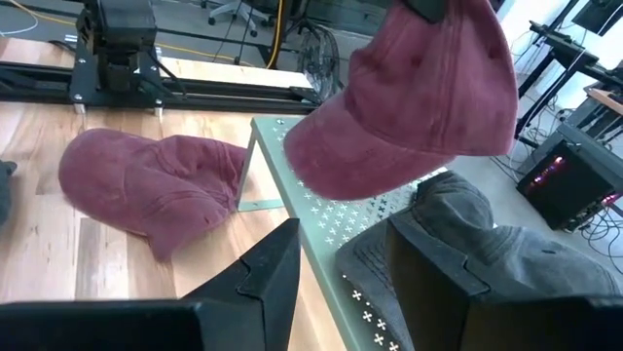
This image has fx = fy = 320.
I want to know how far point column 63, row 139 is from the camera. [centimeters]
42.3

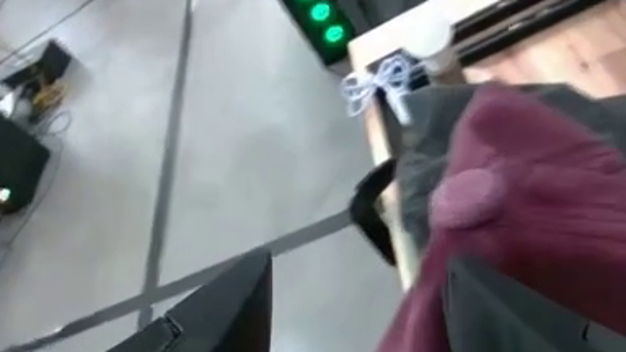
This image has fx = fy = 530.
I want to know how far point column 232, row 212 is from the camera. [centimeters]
220.5

